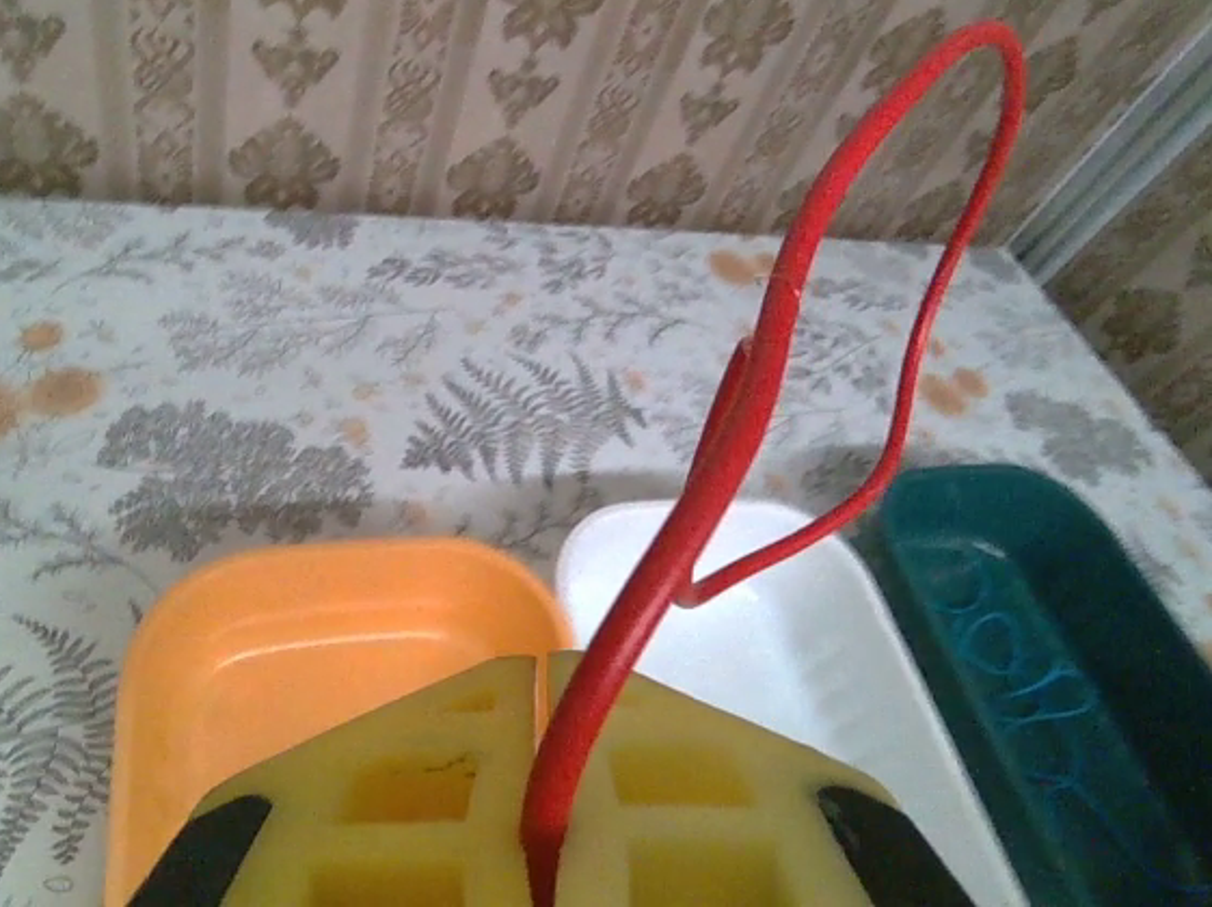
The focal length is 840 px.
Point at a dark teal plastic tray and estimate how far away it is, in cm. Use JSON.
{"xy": [1070, 689], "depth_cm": 47.1}
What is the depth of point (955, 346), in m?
0.668
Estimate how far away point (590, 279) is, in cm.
58.5
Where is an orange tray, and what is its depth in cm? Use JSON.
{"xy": [284, 642], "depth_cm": 35.5}
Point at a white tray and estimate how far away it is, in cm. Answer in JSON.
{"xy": [802, 653], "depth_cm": 42.6}
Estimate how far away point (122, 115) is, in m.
0.477
